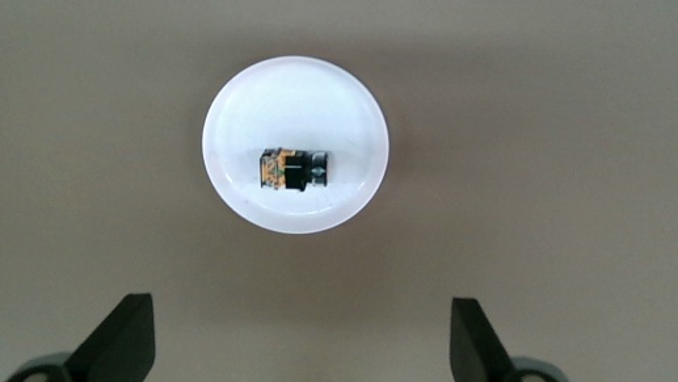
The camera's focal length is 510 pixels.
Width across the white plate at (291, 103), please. 18.4 cm.
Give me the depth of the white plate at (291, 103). 50.6 cm.
